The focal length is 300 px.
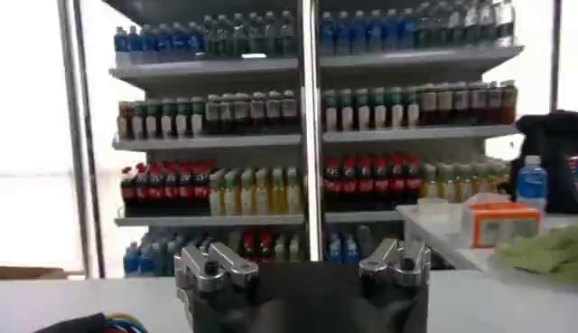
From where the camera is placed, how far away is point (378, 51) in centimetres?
137.3

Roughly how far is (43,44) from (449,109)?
254.6 centimetres

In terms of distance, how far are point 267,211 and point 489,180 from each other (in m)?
0.983

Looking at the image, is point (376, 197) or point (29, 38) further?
point (29, 38)

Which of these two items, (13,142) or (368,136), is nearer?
(368,136)

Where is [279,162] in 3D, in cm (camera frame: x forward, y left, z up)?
(169.0, 7.3, 5.4)

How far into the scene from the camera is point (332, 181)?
1.350 m

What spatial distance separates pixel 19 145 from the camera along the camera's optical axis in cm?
208.8

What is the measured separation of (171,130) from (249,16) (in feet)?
2.127

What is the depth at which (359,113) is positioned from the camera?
4.407ft

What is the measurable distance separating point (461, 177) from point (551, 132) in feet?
1.163

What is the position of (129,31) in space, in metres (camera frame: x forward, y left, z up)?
(1.398, 0.769, 0.663)

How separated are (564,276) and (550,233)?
0.079 m

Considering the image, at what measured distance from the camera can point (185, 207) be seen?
56.17 inches

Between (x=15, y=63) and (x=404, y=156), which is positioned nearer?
(x=404, y=156)

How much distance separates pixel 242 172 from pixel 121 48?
2.732ft

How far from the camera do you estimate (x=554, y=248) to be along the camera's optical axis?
1.843ft

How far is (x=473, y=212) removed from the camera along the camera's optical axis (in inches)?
28.44

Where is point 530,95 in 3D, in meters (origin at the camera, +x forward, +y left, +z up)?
(1.768, -1.424, 0.457)

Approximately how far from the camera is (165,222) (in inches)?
53.76

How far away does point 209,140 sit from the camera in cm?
134.6
